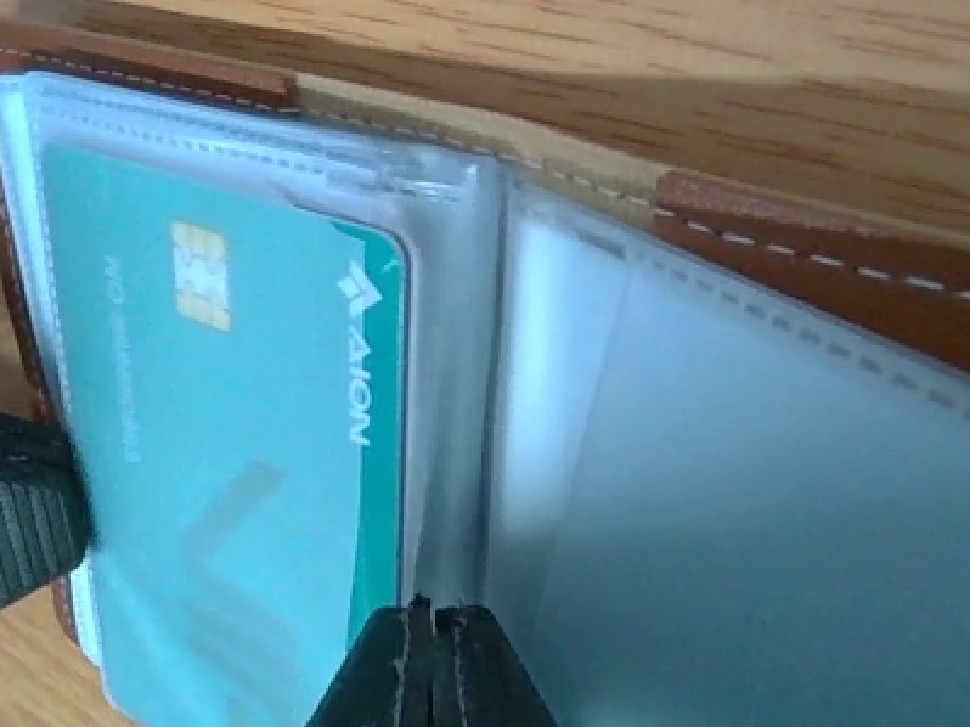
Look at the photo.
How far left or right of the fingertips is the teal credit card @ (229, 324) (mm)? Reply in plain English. Seen from the wrist camera, the teal credit card @ (229, 324) is offset from the fingertips by 21 mm to the left.
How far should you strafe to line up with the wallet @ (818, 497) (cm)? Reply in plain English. With respect to the gripper tips, the lateral displacement of the wallet @ (818, 497) is 2.9 cm to the right.
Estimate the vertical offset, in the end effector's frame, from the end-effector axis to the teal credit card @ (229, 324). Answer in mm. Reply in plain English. The TCP, moving up or down in the gripper frame to center on the teal credit card @ (229, 324), needs to go 27 mm up.
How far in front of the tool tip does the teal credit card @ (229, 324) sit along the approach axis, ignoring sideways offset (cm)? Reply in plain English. The gripper's remaining advance to be level with the teal credit card @ (229, 324) is 1.9 cm.
